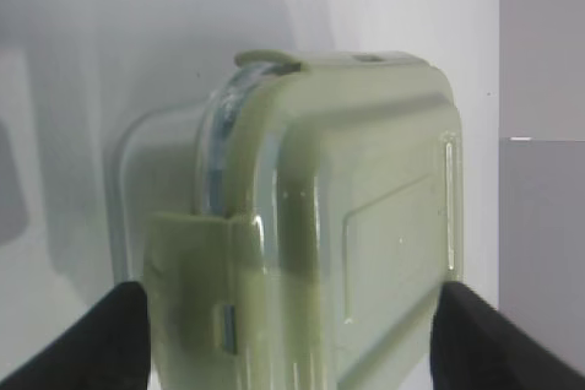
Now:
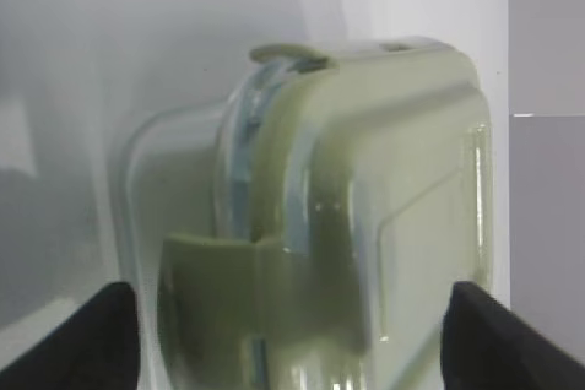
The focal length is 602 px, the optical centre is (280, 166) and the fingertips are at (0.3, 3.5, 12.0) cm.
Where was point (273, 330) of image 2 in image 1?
[242, 298]
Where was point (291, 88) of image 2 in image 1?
[264, 88]
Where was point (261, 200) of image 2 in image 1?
[234, 183]
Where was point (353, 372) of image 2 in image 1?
[314, 344]
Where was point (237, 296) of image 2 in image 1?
[210, 267]
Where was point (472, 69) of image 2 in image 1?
[446, 83]
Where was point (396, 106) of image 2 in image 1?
[365, 110]
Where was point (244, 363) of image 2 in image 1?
[215, 327]
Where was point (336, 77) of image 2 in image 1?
[307, 81]
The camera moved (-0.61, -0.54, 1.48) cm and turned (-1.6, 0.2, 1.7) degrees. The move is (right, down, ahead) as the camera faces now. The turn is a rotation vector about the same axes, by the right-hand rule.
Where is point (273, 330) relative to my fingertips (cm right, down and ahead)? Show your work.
Same point in image 1: (242, 298)
Lens distortion: small
Without the rotation = (242, 298) rotated by (1.6, -0.2, -1.7) degrees = (244, 282)
Parallax in y = 282 - 330 = -48 px
Pixels from centre = 282 - 166 = 116 px
Depth = (focal length * move down - pixels from centre * move ahead) / parallax = (602 * (-0.54) - 116 * 1.48) / (-48) = (-325.08 - 171.68) / (-48) = -496.76 / (-48) = 10.3 cm
Right of the camera = (x - centre x) * depth / focal length = (273 - 280) * 10.3 / 602 = -0.1 cm
Down from the camera = (y - centre y) * depth / focal length = (330 - 166) * 10.3 / 602 = 2.8 cm
Offset = (right, down, depth) - fingertips = (-0.1, 2.8, 10.3) - (0.3, 3.5, 12.0) = (-0.4, -0.7, -1.7) cm
Is that point where the fingertips would close? maybe
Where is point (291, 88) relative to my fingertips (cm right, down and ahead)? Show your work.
Same point in image 1: (264, 88)
Lens distortion: small
Without the rotation = (264, 88) rotated by (1.6, -0.2, -1.7) degrees = (259, 71)
Parallax in x = 259 - 291 = -32 px
Pixels from centre = 259 - 280 = -21 px
Depth = (focal length * move right - pixels from centre * move ahead) / parallax = (602 * (-0.61) - (-21) * 1.48) / (-32) = (-367.22 - (-31.08)) / (-32) = -336.14 / (-32) = 10.5 cm
Right of the camera = (x - centre x) * depth / focal length = (291 - 280) * 10.5 / 602 = 0.2 cm
Down from the camera = (y - centre y) * depth / focal length = (88 - 166) * 10.5 / 602 = -1.4 cm
Offset = (right, down, depth) - fingertips = (0.2, -1.4, 10.5) - (0.3, 3.5, 12.0) = (-0.1, -4.9, -1.5) cm
Is that point where the fingertips would close? no
